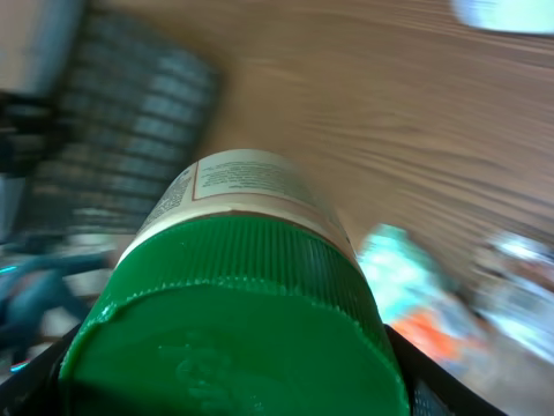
the point at (x=182, y=221) depth from viewpoint - 7.6cm
Distance (the point at (x=182, y=221), the point at (x=266, y=56)) - 57.9cm
distance the point at (x=399, y=53) to the point at (x=406, y=296) - 26.4cm
